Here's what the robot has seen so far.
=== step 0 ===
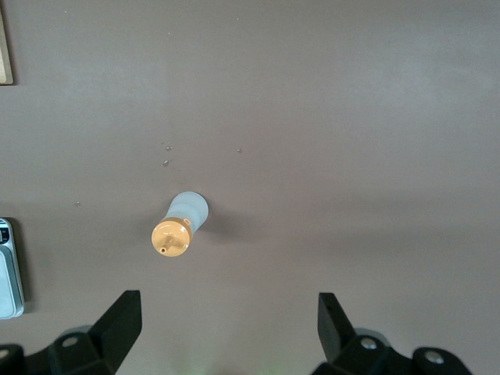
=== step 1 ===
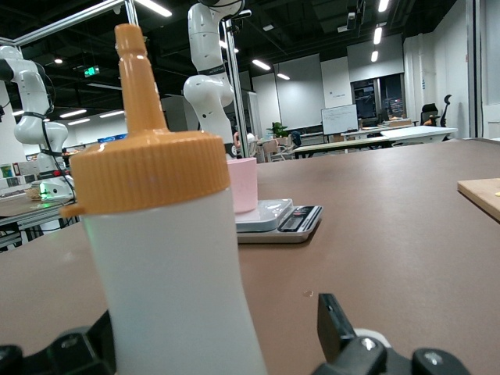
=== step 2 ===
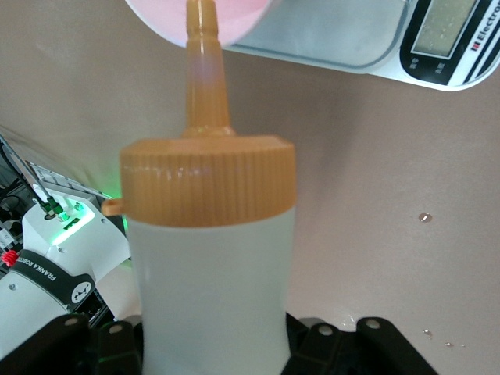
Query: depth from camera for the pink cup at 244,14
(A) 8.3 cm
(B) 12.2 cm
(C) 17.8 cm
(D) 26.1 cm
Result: (C)
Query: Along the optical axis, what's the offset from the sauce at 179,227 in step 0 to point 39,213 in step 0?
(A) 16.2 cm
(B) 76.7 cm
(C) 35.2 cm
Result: (A)
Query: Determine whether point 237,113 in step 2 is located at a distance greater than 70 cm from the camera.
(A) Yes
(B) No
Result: (B)
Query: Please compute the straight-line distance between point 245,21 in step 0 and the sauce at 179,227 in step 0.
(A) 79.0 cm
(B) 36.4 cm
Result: (B)
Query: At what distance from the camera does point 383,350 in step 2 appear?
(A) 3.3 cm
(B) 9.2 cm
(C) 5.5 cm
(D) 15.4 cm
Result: (B)
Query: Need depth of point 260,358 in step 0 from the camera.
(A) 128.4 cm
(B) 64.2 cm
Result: (B)
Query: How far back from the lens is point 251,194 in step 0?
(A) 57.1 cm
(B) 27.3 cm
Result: (A)
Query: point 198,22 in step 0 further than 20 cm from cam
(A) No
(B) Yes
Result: (B)
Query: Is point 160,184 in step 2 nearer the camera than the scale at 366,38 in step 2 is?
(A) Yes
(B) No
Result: (A)
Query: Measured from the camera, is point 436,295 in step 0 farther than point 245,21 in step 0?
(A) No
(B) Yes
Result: (B)
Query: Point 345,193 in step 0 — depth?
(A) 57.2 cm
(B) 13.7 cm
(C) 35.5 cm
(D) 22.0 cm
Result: (A)
